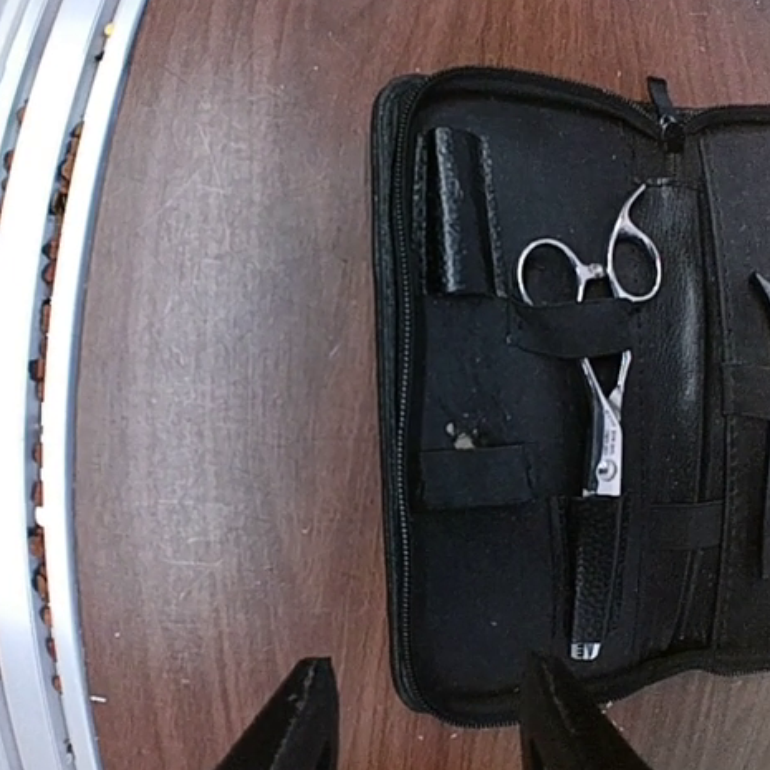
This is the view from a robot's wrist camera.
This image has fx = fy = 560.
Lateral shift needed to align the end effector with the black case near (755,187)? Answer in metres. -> right 0.124
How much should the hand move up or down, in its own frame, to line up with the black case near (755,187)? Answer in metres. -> up 0.083
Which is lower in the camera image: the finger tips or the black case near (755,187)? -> the finger tips
